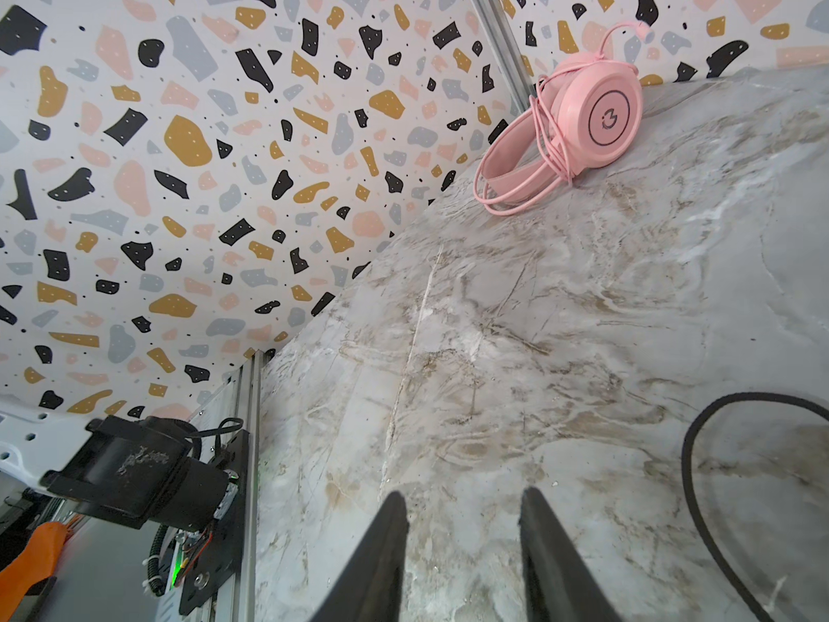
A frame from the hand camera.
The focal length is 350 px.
**What's the left-right separation from the fingertips to the pink headphones located at (582, 123)?**
right 13.3 cm

**What is the distance between the camera and the pink headphones located at (582, 123)?**
37.8 cm

